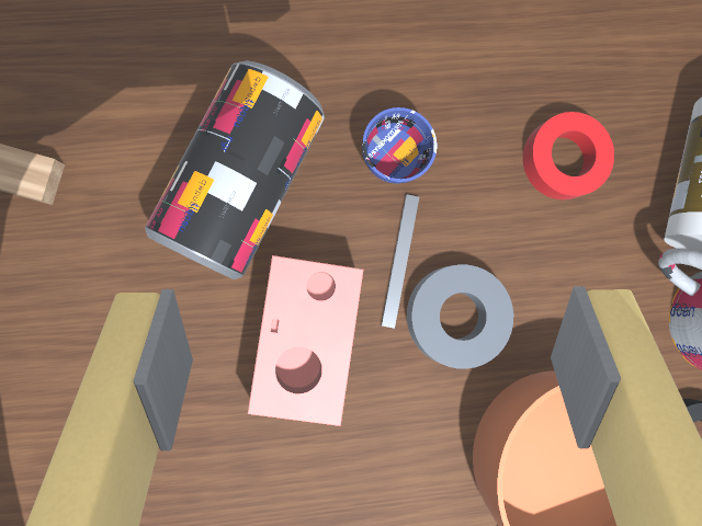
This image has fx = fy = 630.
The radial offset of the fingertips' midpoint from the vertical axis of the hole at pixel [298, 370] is 4.1 cm.
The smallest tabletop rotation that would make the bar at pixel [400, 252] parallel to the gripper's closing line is 79°.
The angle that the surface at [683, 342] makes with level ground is 89°.
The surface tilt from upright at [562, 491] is 90°.
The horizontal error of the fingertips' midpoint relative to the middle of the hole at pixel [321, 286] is 1.2 cm.
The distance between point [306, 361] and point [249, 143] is 14.3 cm.
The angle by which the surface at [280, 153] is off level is 41°.
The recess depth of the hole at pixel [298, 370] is 2.6 cm.
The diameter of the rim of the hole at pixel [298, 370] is 2.8 cm.
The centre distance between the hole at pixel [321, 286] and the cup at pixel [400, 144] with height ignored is 10.5 cm.
